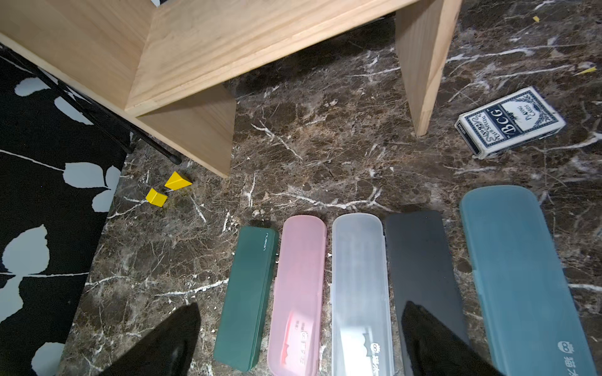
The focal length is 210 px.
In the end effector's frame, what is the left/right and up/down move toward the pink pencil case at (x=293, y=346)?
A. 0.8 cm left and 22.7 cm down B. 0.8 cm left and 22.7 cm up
A

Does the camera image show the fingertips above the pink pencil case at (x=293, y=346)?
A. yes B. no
A

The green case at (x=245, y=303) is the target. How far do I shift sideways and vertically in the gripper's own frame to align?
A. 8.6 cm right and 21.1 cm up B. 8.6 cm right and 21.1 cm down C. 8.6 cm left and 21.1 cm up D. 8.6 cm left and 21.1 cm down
D

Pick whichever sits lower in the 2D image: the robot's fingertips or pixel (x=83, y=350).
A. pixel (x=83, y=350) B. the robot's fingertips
A

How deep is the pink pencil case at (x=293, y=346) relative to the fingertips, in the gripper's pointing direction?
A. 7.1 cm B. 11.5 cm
B

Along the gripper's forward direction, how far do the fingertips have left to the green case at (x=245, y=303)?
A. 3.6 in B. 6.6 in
B

